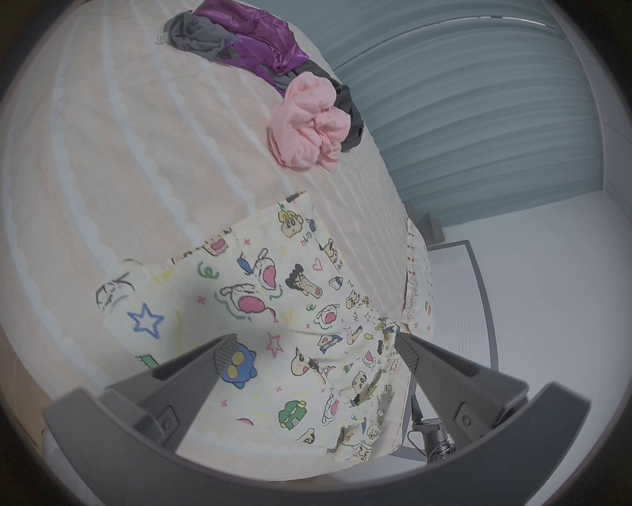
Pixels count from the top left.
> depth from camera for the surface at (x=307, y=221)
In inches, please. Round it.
around 11 in
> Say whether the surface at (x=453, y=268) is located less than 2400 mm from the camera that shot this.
yes
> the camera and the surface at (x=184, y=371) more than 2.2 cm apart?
yes
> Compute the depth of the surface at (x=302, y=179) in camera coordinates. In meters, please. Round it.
around 0.29 m
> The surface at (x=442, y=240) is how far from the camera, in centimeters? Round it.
around 128 cm
